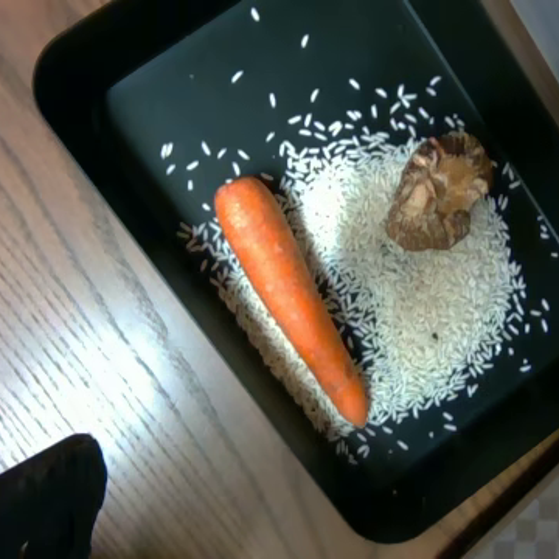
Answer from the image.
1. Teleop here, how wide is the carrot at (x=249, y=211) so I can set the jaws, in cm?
2.3 cm.
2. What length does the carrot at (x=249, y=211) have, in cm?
13.2 cm.
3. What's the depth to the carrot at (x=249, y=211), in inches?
8.9 in.
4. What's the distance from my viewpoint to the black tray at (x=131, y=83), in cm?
24.5 cm.
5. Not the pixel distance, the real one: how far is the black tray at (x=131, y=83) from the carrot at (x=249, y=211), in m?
0.092 m.
